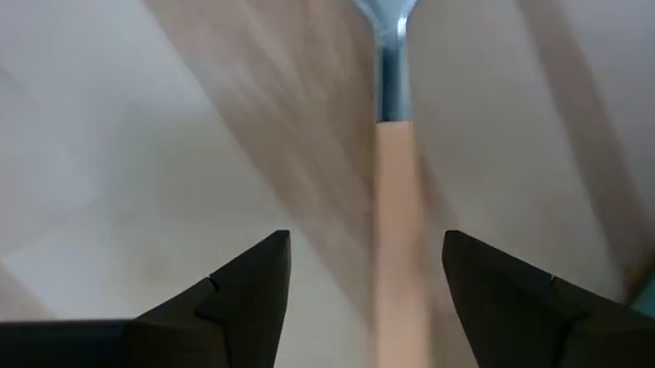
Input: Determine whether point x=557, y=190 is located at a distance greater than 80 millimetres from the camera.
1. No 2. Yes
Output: 2. Yes
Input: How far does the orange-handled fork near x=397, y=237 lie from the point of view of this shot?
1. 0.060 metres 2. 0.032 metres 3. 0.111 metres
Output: 3. 0.111 metres
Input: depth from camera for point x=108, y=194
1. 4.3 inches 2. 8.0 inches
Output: 1. 4.3 inches
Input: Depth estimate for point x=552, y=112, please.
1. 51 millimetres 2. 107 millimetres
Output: 2. 107 millimetres
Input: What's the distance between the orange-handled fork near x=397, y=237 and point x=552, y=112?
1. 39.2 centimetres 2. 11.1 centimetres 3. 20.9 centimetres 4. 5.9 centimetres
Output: 4. 5.9 centimetres
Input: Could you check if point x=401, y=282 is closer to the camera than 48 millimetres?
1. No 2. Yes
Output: 1. No
